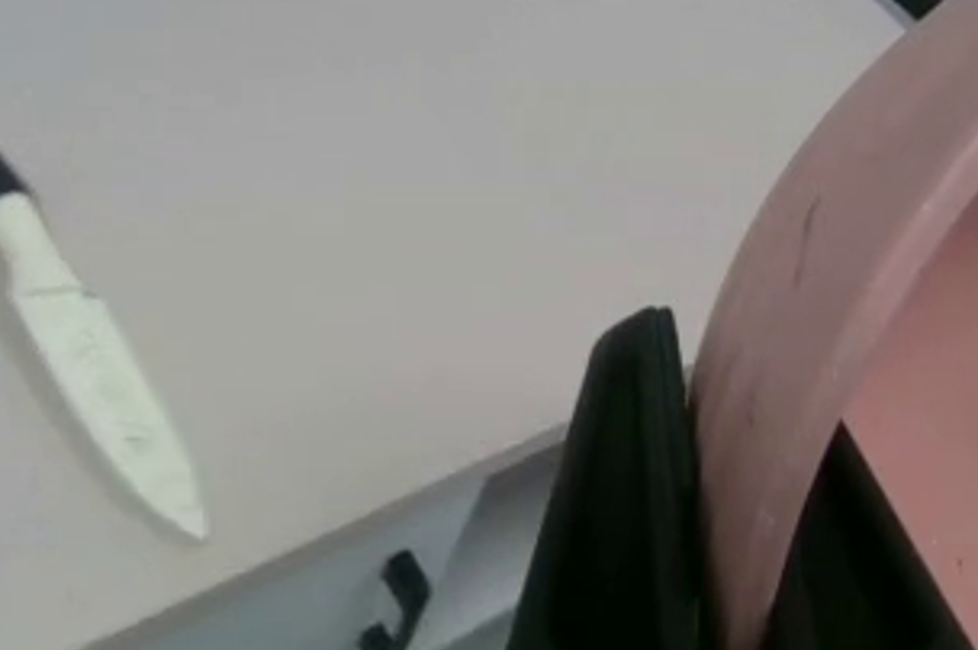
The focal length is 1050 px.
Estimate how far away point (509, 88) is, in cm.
54.5
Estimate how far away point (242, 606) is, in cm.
35.2
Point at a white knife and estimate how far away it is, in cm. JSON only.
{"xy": [65, 323], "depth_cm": 36.9}
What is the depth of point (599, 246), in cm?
49.6
